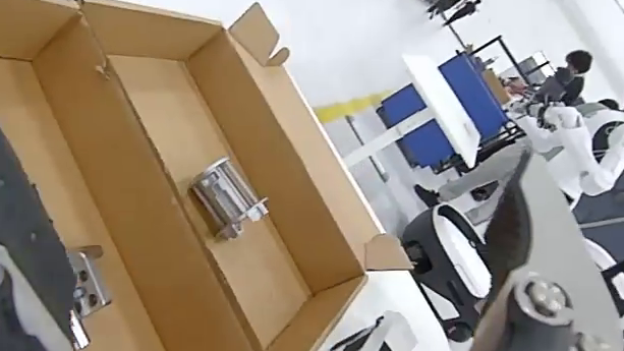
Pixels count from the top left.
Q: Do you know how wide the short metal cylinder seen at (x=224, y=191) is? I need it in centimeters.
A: 4.5 cm.
